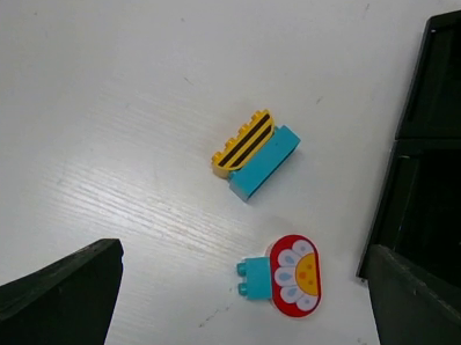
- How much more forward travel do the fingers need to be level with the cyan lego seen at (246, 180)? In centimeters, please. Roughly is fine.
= 16
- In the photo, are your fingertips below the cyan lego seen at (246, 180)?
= yes
